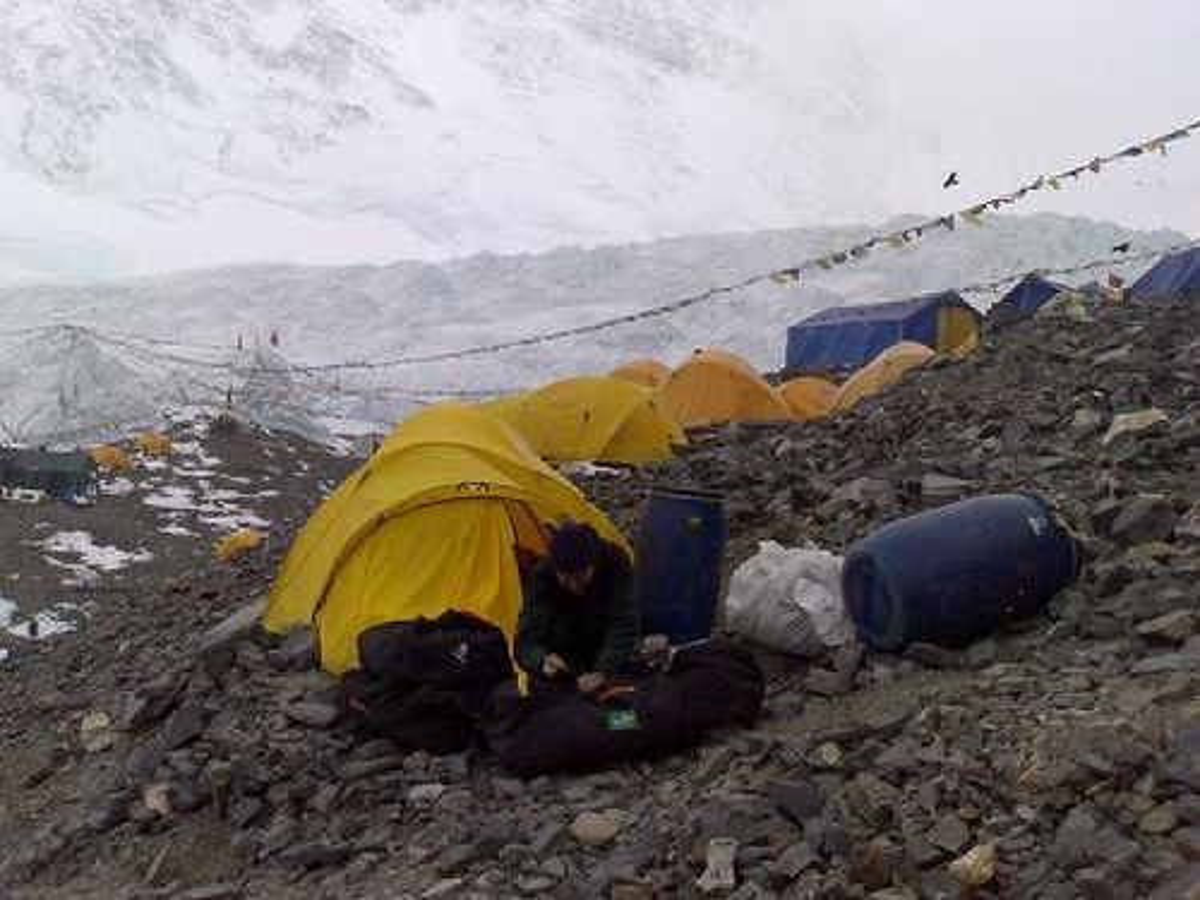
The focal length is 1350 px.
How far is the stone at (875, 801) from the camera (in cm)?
392.6
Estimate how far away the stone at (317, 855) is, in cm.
493.8
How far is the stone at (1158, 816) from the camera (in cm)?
335.7
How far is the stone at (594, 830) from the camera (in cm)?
451.6
